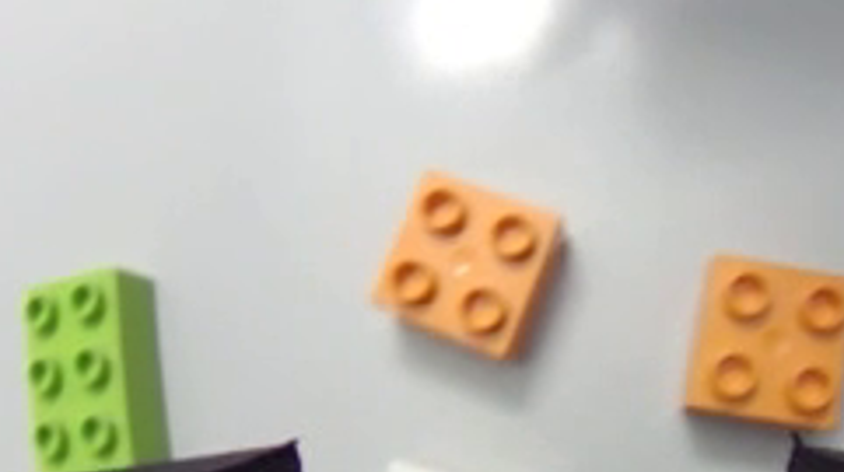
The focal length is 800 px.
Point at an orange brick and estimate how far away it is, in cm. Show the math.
Location: (772, 340)
Edge pixels: (758, 421), (785, 266)
Size in the image = √((785 − 758)² + (421 − 266)²) = 157 px
Actual size ≈ 3.1 cm
Depth = focal length × actual size ÷ size in the image = 800 × 3.1 ÷ 157 = 15.8 cm
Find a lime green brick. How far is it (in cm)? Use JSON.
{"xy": [89, 312], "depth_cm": 16.9}
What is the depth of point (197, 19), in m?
0.205
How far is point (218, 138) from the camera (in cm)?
19.7
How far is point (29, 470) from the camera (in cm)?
18.6
